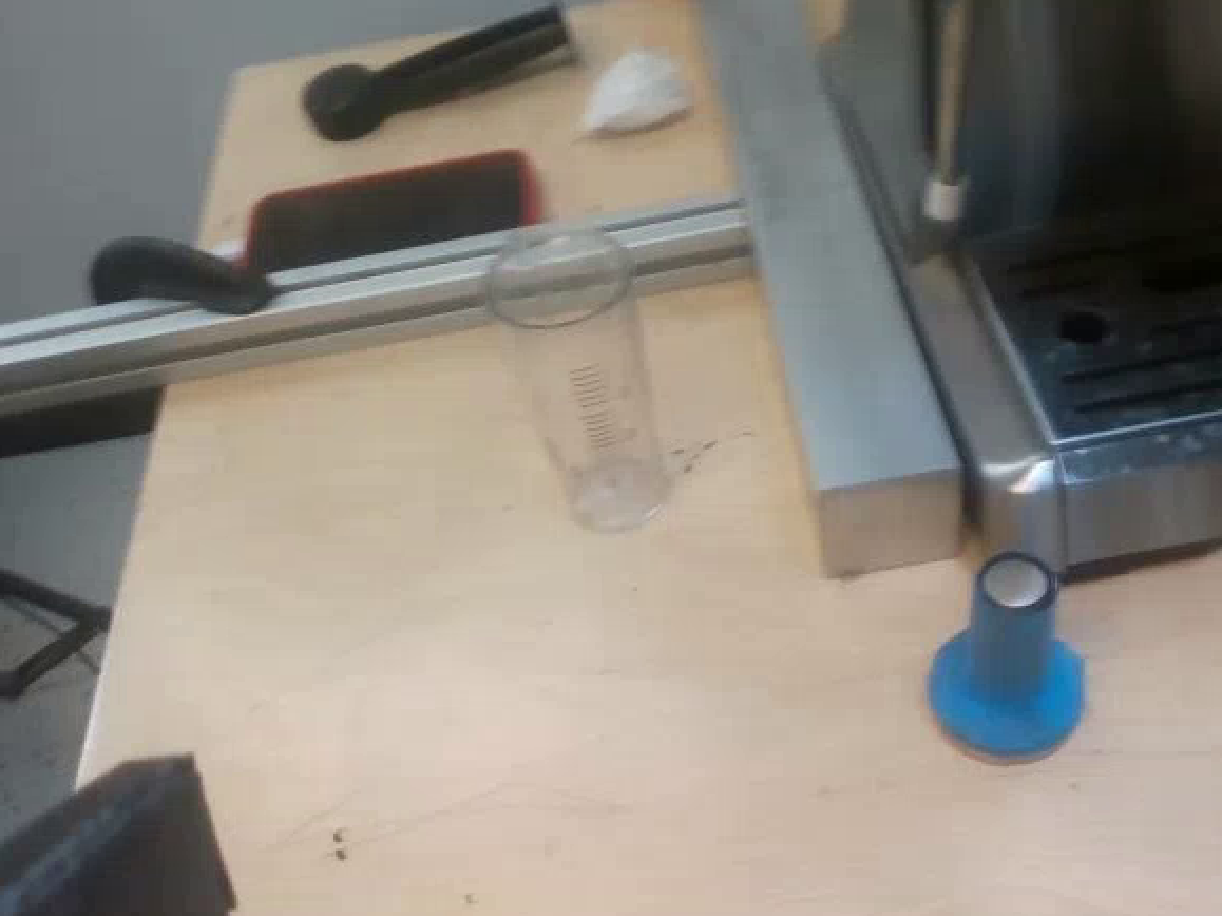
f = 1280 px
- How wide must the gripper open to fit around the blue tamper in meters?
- Approx. 0.047 meters.
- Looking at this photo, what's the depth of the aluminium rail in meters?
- Approx. 0.594 meters.
